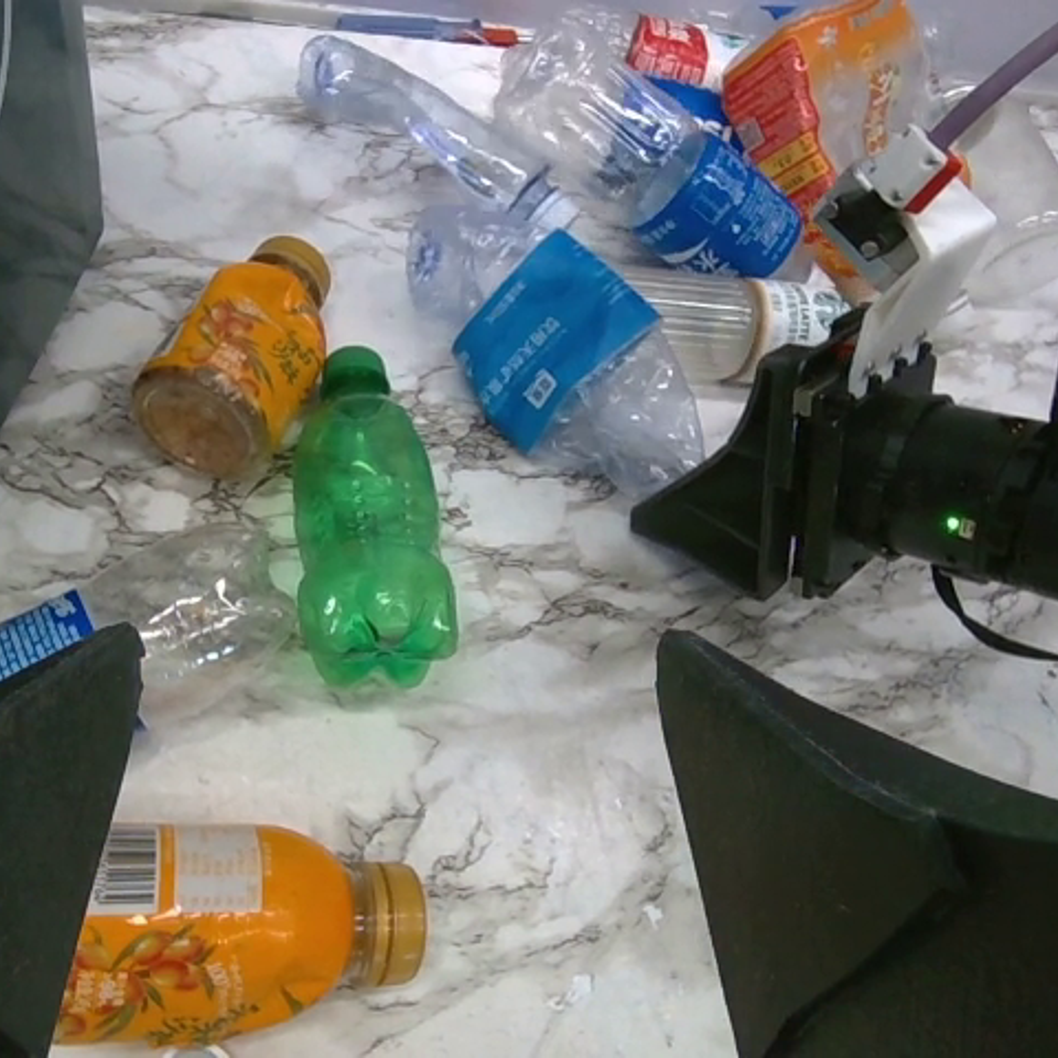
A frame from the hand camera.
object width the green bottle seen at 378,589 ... 6cm.
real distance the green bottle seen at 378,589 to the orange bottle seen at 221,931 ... 12cm.
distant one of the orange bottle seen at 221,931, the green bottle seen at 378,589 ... The green bottle.
